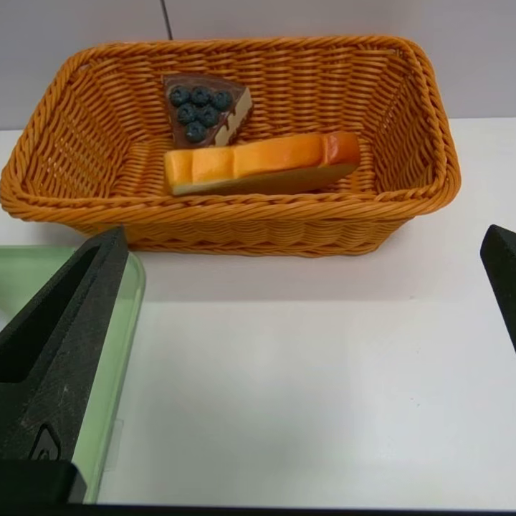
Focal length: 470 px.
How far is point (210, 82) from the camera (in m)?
0.37
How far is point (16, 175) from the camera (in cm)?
30.7
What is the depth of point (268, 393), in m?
0.30
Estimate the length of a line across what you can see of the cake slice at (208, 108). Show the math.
Actual size: about 7.1 cm
Edges: (168, 112), (251, 105)
Size in the image = sqrt((251 - 168)^2 + (112 - 105)^2) = 83 px
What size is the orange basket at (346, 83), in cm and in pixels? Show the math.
Actual size: about 29.6 cm
Edges: (11, 154), (452, 143)
Size in the image = sqrt((452 - 11)^2 + (154 - 143)^2) = 441 px
